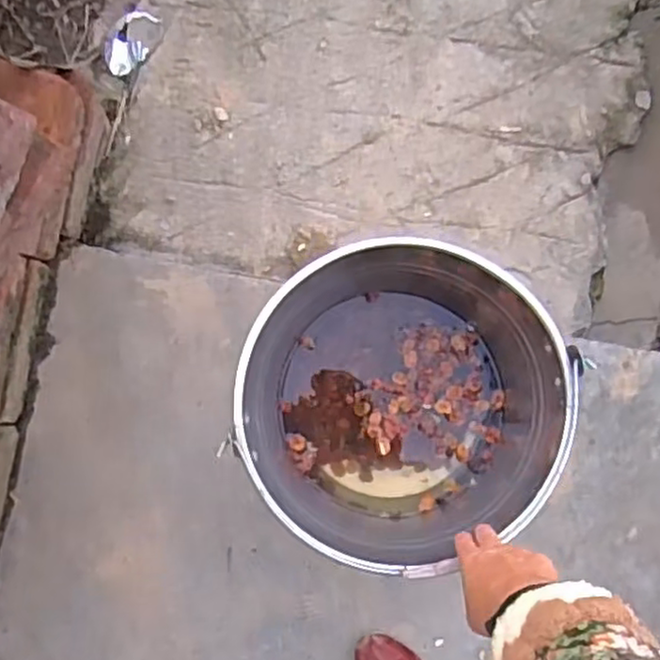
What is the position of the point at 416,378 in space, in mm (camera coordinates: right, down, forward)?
(104, 58, 824)

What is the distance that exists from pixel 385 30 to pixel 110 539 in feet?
2.839

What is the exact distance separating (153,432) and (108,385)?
9.2 centimetres

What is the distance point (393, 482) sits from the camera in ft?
2.896

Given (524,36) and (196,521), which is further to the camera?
(524,36)

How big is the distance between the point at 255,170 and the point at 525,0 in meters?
0.524

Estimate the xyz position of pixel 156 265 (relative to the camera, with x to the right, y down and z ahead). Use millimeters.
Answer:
(-246, -91, 980)

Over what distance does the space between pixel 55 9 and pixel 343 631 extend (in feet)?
3.456

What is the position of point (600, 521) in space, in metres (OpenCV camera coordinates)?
(0.362, 0.256, 0.925)

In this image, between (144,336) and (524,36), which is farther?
(524,36)

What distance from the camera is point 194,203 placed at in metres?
1.042

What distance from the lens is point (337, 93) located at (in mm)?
1068

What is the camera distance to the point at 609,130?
112.9 centimetres

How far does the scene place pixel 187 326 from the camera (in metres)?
0.973

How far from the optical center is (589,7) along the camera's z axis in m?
1.129

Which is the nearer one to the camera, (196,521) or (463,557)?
(463,557)

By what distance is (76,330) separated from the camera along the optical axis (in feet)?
3.197

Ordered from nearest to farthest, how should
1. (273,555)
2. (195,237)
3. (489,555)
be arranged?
(489,555) < (273,555) < (195,237)

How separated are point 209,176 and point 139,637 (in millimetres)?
660

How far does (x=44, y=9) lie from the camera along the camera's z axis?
112.4 cm

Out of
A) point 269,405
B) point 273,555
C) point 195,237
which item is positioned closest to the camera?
point 269,405

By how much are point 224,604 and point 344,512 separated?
26.2cm

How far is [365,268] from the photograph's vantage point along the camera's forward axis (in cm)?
85.2
